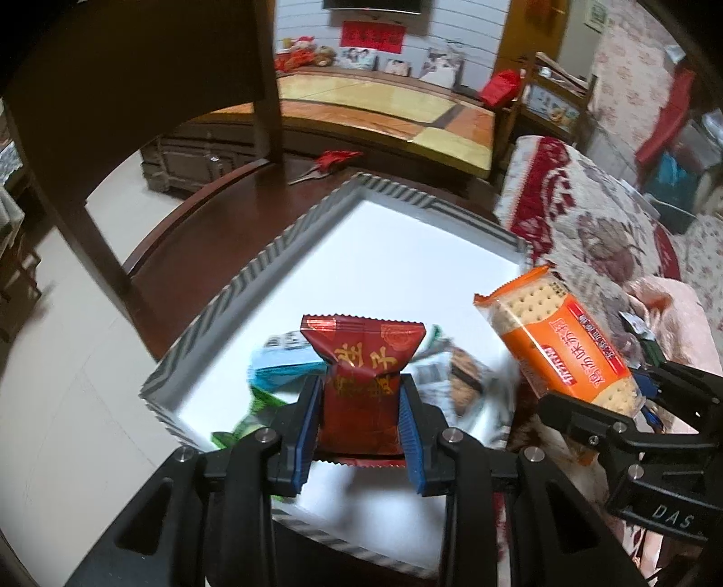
The camera sees the white tray near <253, 271> at a depth of 214 mm.
The distance from the red packet near <362, 384> to the spot at pixel <310, 342> is 27 mm.
The distance from the camera to the red packet near <362, 384> comes out to 100 mm.
Between the spot at pixel <310, 342> and the spot at pixel <299, 486>, the one more in the foreground is the spot at pixel <299, 486>.
The camera sees the spot at pixel <322, 281> at a depth of 251 mm.
From the lens, the spot at pixel <380, 328> is about 114 mm away.
For the spot at pixel <186, 345> versus the spot at pixel <337, 370>, closer to the camera is the spot at pixel <337, 370>.
The estimated depth of the spot at pixel <223, 429> from the camera is 167 mm.
